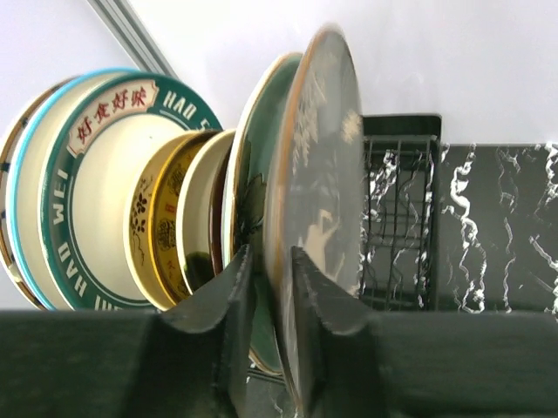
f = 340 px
**Need the left-right offset of the yellow plate seen at <161, 215> wrt the fingertips. Answer in a sentence.**
It's 7.5 centimetres to the left.

**What is the projected distance from the fingertips to the yellow plate seen at <161, 215> along the approach direction? Tell me briefly.**
Still 5.8 centimetres.

